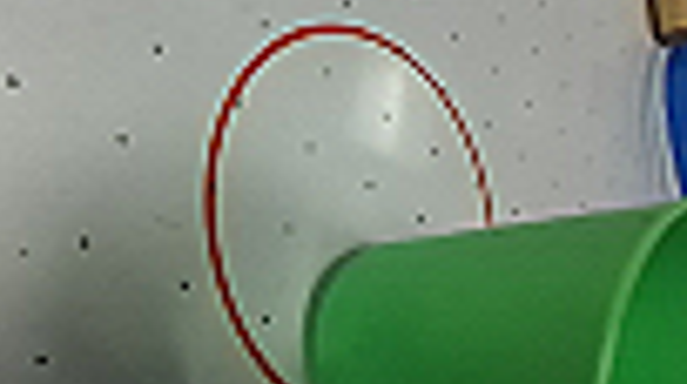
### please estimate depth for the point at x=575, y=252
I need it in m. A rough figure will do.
0.12 m, roughly.

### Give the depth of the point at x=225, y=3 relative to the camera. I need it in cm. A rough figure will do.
16 cm.

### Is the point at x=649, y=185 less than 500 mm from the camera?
Yes.

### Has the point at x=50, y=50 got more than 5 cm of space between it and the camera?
Yes.

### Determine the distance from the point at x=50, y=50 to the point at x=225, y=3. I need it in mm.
Straight line: 51 mm.

